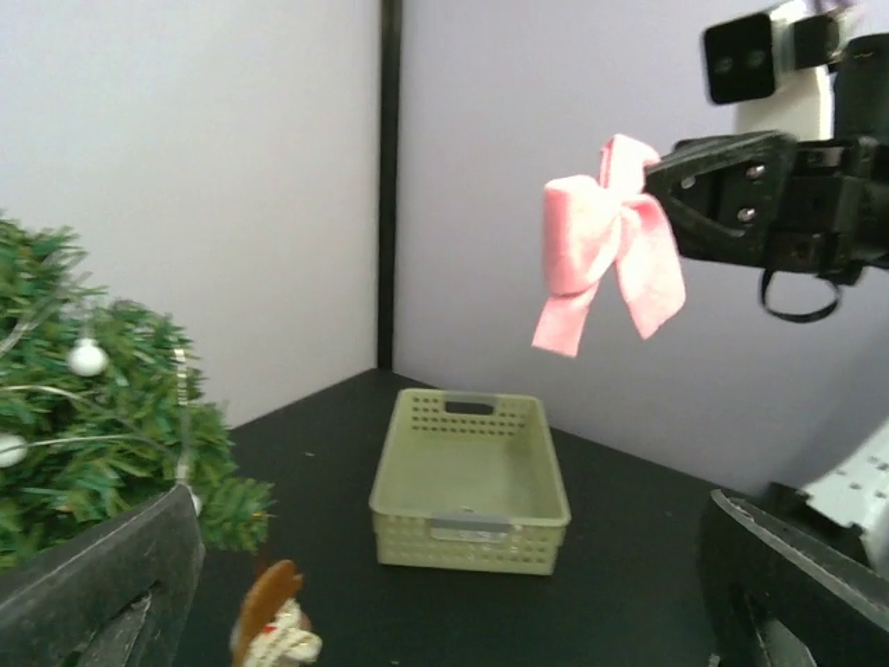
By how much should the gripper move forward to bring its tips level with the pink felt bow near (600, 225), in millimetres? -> 145 millimetres
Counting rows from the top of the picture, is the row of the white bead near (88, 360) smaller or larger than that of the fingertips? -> Smaller
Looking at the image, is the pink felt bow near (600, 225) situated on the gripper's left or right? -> Right
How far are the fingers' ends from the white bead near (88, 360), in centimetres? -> 24.1 centimetres
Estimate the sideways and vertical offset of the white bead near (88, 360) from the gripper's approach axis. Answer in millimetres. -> Left 176 millimetres; down 52 millimetres
